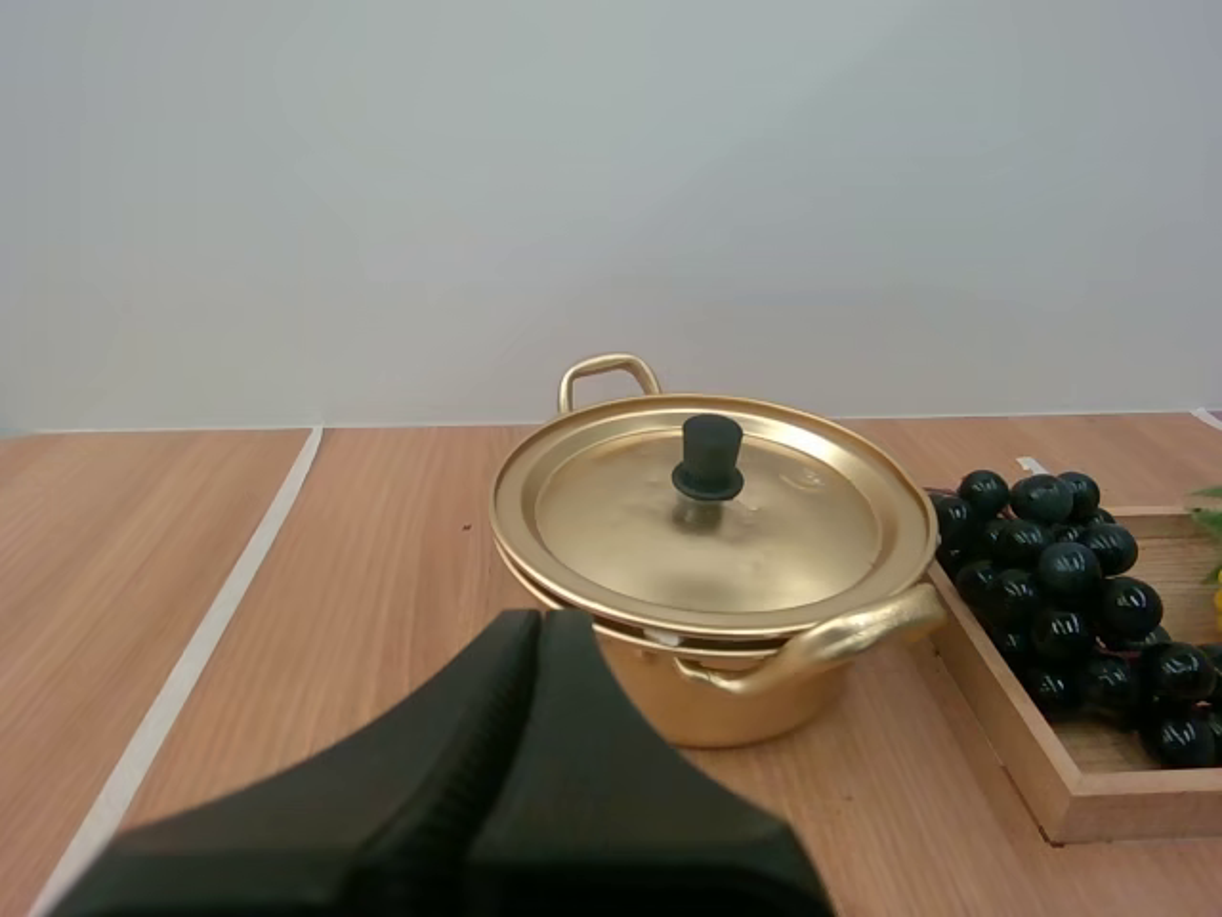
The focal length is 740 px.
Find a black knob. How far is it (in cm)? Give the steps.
Location: (707, 476)
Endpoints: (708, 415), (708, 499)
Size in pixels = 499 − 415 = 84 px
True size ≈ 3.2 cm
Distance = focal length × true size ÷ size in pixels = 740 × 3.2 ÷ 84 = 28.2 cm
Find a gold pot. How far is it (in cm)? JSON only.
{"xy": [736, 574], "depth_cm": 24.9}
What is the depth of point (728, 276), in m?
0.46
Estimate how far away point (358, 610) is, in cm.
33.7
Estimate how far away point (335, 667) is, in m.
0.31
